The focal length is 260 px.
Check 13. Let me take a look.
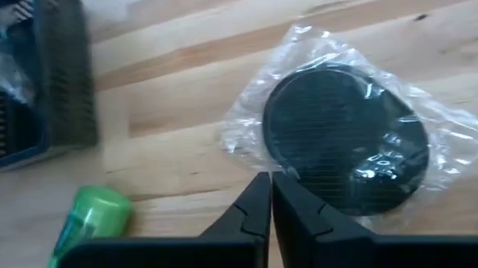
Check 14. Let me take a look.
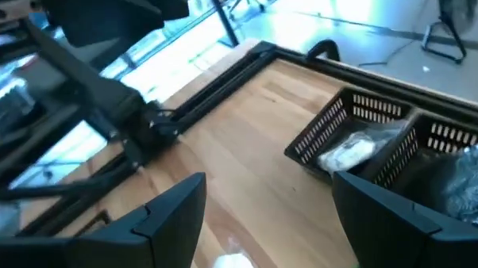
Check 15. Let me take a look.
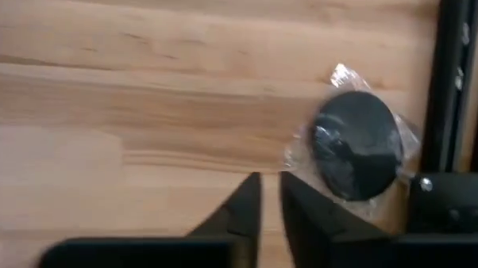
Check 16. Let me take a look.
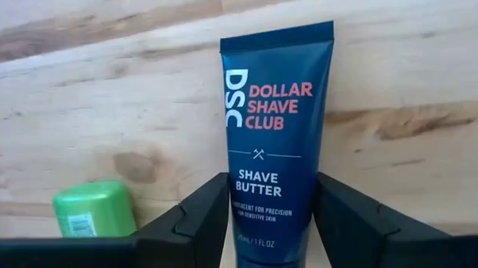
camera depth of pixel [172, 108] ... 12.7 centimetres.
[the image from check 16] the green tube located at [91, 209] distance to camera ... 12.4 centimetres.
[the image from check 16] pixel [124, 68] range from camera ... 13.1 centimetres.
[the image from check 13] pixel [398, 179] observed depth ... 13.7 centimetres.
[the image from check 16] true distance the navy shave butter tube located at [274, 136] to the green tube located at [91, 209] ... 9.6 centimetres.
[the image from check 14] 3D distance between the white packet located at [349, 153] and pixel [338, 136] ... 8.6 centimetres.
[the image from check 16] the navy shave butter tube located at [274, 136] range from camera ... 9.0 centimetres.
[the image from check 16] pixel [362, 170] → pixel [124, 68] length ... 12.2 centimetres.
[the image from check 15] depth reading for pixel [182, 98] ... 20.2 centimetres.
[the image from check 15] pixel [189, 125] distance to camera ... 20.5 centimetres.
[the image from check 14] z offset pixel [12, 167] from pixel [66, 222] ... 18.3 centimetres.
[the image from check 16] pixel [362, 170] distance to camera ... 10.6 centimetres.
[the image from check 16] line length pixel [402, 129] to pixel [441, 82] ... 2.1 centimetres.
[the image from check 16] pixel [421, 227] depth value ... 5.9 centimetres.
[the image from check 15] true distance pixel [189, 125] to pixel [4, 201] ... 14.5 centimetres.
